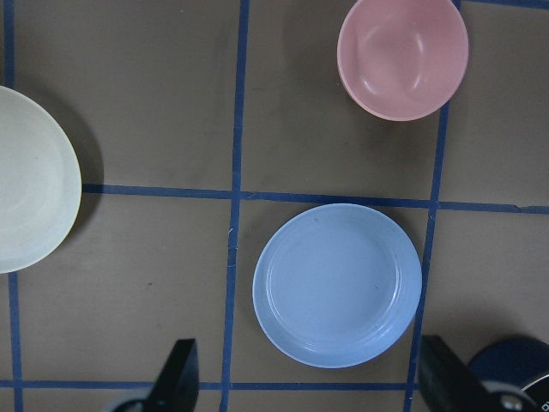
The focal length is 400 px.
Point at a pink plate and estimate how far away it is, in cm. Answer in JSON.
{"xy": [403, 49], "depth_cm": 44.1}
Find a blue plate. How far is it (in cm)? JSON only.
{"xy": [338, 275], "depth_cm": 48.5}
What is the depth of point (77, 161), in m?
0.42
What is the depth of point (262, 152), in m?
0.46
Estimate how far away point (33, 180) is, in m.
0.44
